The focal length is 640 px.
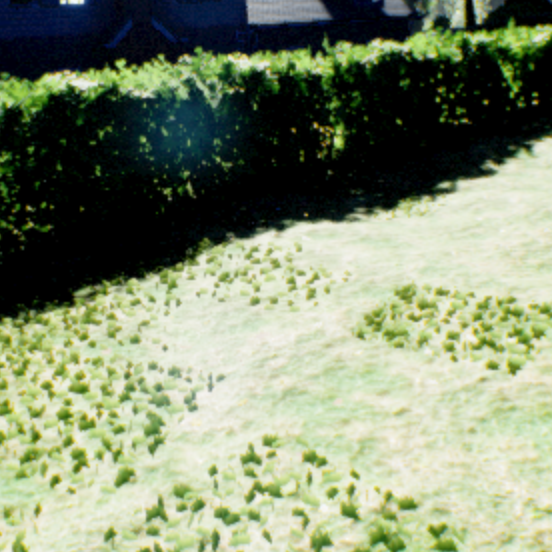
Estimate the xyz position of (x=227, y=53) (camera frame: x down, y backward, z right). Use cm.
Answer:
(-806, -2243, -183)

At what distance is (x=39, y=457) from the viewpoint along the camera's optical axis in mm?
4138

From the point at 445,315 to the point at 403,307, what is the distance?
50 centimetres

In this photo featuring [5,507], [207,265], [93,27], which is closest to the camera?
[5,507]

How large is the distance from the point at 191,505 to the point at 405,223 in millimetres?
6970

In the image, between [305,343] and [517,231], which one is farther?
[517,231]

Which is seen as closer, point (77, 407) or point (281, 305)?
point (77, 407)

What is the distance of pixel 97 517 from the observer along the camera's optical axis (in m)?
3.61

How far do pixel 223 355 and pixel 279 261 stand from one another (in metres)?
2.48

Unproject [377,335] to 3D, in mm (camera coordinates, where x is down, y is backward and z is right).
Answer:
(466, -5487, 799)

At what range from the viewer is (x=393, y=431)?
4.27m

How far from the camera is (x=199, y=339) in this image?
5.76 m

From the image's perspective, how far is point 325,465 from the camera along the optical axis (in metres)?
3.98

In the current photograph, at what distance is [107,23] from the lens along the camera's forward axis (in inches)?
742

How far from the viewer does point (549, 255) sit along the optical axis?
787 centimetres

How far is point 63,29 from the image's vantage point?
17868mm

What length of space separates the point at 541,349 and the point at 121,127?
6.12m

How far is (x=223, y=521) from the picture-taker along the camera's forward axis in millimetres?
3540

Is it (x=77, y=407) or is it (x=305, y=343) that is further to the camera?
(x=305, y=343)

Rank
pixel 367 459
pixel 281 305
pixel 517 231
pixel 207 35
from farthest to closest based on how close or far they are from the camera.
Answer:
1. pixel 207 35
2. pixel 517 231
3. pixel 281 305
4. pixel 367 459

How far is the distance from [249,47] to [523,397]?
20.7 meters

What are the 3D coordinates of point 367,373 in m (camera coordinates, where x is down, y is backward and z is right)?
(0.71, -5.00, 0.65)

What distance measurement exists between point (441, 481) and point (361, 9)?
27.0 metres
